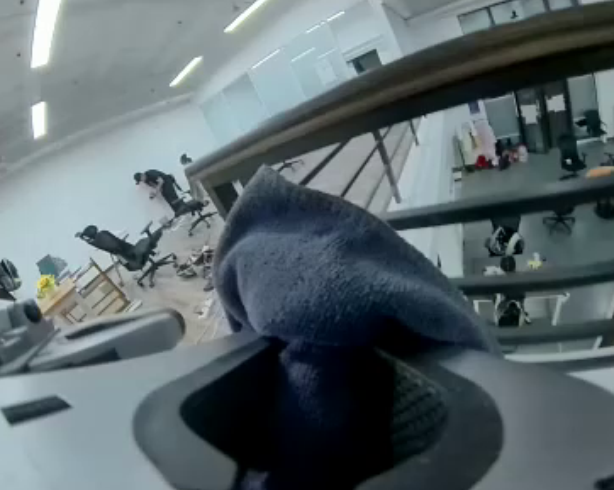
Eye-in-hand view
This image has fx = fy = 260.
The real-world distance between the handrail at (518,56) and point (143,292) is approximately 12.8 ft.
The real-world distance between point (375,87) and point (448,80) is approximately 0.3 ft.
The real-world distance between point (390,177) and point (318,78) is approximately 13.7 ft.
